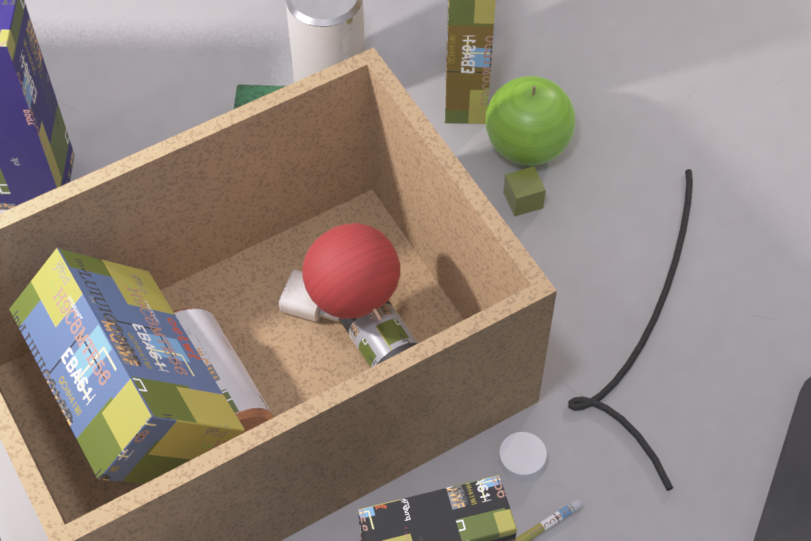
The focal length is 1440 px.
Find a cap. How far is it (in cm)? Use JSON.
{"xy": [522, 456], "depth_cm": 111.5}
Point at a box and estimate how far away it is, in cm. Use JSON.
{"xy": [122, 368], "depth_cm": 98.0}
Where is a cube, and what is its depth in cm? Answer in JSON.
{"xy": [524, 191], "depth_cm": 123.1}
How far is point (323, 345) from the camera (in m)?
1.18
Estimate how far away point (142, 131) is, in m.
1.30
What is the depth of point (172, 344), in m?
1.05
